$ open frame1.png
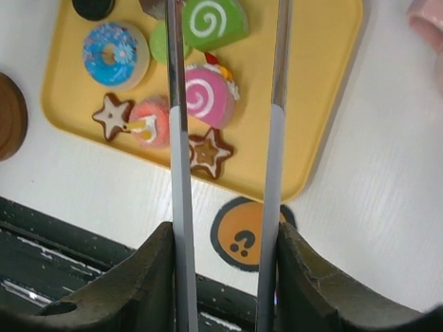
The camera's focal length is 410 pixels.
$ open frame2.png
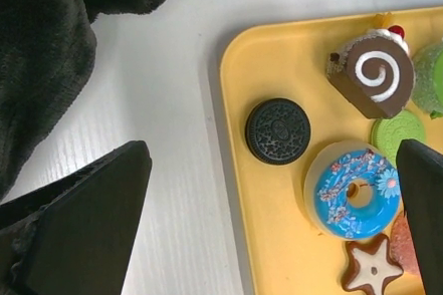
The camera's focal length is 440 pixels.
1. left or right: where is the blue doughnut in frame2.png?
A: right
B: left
A
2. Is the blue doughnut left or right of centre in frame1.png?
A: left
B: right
A
